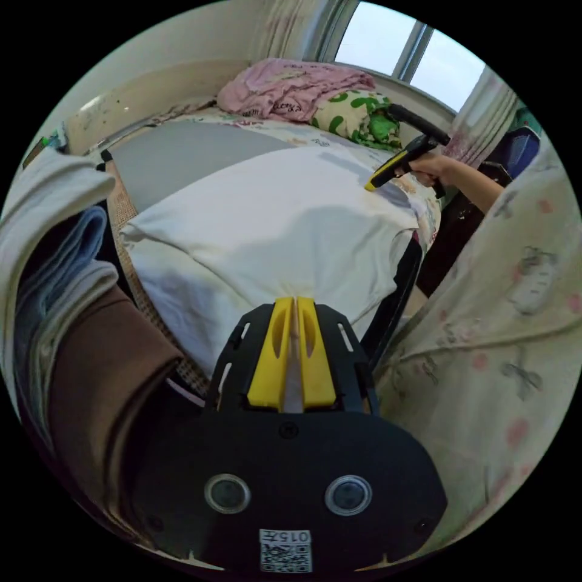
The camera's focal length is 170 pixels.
Find the distance between pixel (230, 326) and the camera. [inches] Digits only. -> 7.6
Find the distance between pixel (282, 242) and the camera. [inches] Digits only. -> 10.2
Find the distance between pixel (349, 153) and the camera. [inches] Digits only. -> 21.6
Find the distance between pixel (348, 304) and the camera. [inches] Digits only. -> 9.4
Find the distance between pixel (268, 427) and the camera. [inches] Digits only. -> 1.8
Find the distance between pixel (216, 232) and the camera. [inches] Digits only. -> 9.8
depth of pixel (244, 230)
[inches] Digits only. -> 10.1
Q: distance between pixel (244, 230) and pixel (348, 304) in inches? Digits only. -> 7.8
